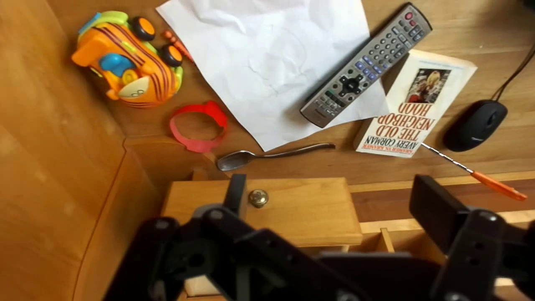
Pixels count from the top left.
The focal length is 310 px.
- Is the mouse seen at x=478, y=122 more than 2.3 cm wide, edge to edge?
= yes
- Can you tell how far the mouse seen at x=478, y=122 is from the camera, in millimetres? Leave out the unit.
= 480
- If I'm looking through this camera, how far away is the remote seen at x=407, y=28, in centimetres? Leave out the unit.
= 37.3
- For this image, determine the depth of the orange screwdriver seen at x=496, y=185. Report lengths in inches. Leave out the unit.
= 20.5
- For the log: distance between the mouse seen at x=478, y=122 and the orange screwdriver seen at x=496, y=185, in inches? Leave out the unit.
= 4.9
